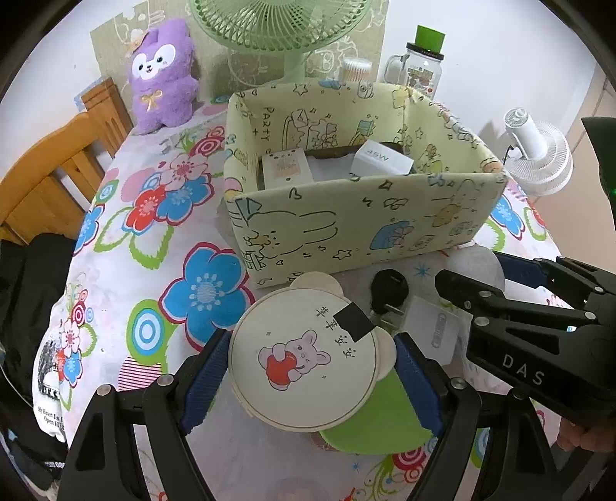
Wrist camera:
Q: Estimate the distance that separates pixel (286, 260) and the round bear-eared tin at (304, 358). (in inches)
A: 2.5 inches
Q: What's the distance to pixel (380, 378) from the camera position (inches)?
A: 4.0 inches
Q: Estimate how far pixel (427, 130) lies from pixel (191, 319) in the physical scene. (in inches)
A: 11.1 inches
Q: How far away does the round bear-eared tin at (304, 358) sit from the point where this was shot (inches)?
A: 4.1 inches
